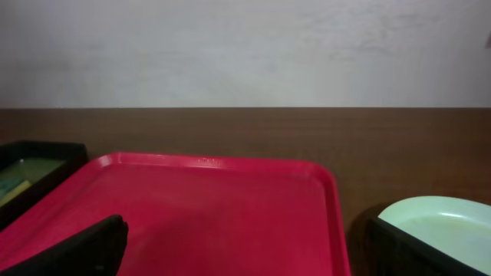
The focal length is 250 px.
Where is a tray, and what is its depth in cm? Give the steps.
Pixel: (200, 202)
Endpoints: (23, 214), (341, 214)
Span in pixels = 341 - 23 = 318 px
Real span: about 41.1 cm
Distance from the camera = focal length * real span / span in pixels = 250 * 41.1 / 318 = 32.3 cm
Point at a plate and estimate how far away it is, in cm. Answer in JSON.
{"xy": [445, 223], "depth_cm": 27.5}
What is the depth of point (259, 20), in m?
0.542
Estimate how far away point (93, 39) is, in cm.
63.7
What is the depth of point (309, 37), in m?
0.540
